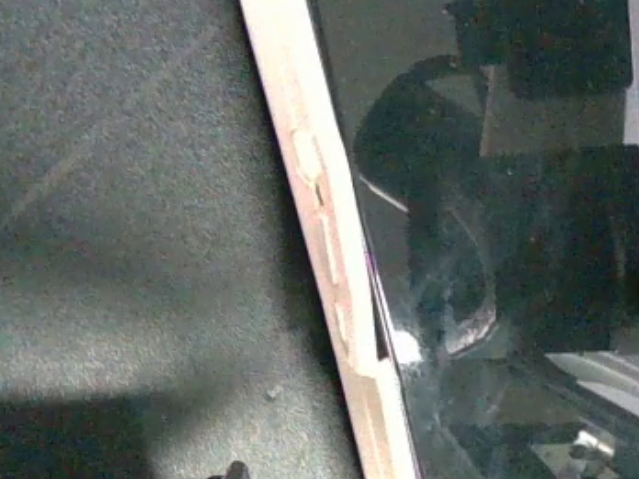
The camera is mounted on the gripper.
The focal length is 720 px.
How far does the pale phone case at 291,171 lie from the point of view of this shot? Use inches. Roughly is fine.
4 inches
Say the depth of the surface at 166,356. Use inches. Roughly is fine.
4 inches
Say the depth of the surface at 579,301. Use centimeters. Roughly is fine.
14 centimeters
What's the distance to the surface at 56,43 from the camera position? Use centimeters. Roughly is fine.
8 centimeters
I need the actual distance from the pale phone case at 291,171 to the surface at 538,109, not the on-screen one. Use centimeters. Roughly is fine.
5 centimeters
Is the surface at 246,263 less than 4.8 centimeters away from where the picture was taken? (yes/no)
No
